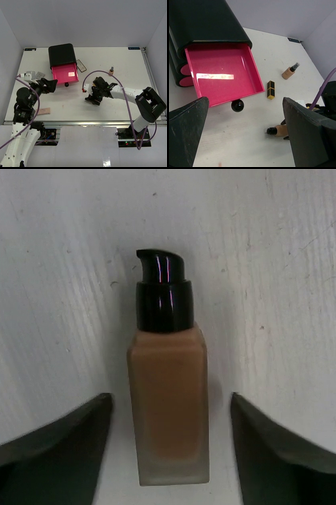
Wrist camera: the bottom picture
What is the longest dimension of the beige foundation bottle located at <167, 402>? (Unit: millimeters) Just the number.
98
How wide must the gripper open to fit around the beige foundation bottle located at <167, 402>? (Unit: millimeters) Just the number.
31
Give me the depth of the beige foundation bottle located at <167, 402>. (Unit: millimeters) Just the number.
126
